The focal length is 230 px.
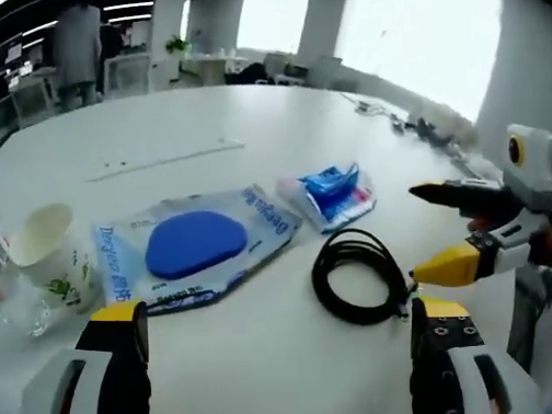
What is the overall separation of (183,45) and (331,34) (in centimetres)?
204.4

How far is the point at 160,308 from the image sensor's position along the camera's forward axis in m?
0.165

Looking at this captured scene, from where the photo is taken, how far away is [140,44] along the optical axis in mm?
3367

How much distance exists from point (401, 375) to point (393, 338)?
0.131 ft

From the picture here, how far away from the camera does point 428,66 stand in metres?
1.529

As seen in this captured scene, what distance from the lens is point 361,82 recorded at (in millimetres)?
2157

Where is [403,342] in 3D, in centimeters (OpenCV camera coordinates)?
(12.6, 13.3, 17.5)

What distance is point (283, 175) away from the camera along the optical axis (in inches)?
14.74

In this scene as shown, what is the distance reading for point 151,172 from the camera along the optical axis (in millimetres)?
325

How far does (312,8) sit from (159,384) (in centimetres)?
343.1

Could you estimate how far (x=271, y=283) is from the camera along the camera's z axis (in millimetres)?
215

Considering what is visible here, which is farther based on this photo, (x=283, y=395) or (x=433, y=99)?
(x=433, y=99)

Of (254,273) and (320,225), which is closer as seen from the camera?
(254,273)

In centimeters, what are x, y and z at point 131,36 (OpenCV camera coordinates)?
(-297.3, -352.0, 312.7)

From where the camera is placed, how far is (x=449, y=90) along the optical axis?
146.3 centimetres

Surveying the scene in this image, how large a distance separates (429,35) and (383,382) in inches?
99.75

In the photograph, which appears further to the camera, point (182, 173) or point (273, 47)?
point (273, 47)

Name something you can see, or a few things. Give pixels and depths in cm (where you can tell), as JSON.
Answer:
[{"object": "wide white table", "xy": [228, 121], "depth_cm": 54.2}, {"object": "coiled black cable", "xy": [359, 276]}]
